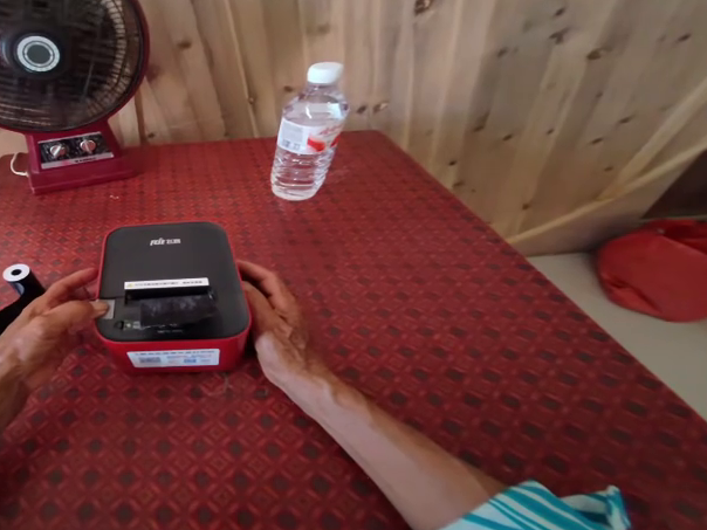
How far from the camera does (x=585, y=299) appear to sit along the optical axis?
181.7cm

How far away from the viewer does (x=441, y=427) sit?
1.305 ft

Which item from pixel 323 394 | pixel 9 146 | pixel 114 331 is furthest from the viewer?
pixel 9 146

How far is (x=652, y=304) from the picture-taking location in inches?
68.45

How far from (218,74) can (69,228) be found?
50.5cm

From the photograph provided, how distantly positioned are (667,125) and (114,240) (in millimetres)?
1435

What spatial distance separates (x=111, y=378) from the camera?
12.36 inches

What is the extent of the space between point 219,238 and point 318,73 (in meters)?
0.263

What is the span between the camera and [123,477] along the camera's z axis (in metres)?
0.274

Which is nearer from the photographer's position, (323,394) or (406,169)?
(323,394)

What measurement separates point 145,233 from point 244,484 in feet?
0.881

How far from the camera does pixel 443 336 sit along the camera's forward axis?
18.28 inches

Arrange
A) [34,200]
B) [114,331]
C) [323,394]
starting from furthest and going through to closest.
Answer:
1. [34,200]
2. [323,394]
3. [114,331]

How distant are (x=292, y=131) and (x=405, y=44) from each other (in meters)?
0.514

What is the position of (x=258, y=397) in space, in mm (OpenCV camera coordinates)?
(-76, 152, 354)

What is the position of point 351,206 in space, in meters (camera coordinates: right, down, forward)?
(0.001, -0.103, 0.580)

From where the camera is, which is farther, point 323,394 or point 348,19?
point 348,19

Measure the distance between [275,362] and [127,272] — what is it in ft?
0.500

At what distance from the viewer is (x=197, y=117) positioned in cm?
71.3

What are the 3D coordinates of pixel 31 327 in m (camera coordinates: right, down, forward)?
(-0.204, 0.067, 0.209)

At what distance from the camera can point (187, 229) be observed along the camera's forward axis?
13.66 inches

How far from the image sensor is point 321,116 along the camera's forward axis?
17.45 inches

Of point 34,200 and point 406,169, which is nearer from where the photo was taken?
point 34,200
